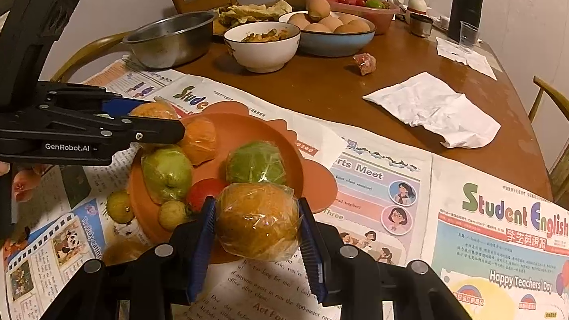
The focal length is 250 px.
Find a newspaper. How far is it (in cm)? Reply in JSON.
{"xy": [379, 240], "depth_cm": 15.2}
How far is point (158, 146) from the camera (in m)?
0.19
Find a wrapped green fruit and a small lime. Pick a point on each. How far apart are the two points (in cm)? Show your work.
Wrapped green fruit: pixel (257, 162), depth ≈ 16.3 cm
Small lime: pixel (173, 214), depth ≈ 15.9 cm
Difference in the image plane ≈ 6.9 cm
Depth difference = 16.3 − 15.9 = 0.4 cm
Straight-line distance = √(difference in the image plane² + depth difference²) = √(6.9² + 0.4²) = 6.9 cm
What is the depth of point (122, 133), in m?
0.14
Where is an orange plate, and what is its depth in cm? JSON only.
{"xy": [311, 188], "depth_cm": 16.3}
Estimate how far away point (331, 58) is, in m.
0.39
